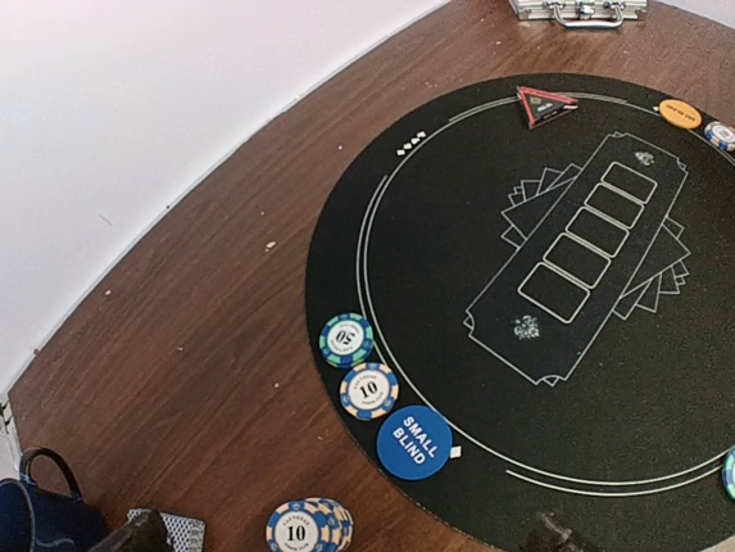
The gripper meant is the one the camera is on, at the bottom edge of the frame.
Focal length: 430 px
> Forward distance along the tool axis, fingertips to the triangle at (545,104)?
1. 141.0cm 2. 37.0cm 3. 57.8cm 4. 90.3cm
2.
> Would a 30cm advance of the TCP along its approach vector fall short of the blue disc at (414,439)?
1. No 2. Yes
1.
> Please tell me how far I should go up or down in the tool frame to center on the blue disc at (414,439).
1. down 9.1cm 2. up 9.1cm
1.
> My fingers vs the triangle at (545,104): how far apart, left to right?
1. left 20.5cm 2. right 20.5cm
2.
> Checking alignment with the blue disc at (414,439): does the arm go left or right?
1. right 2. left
1.
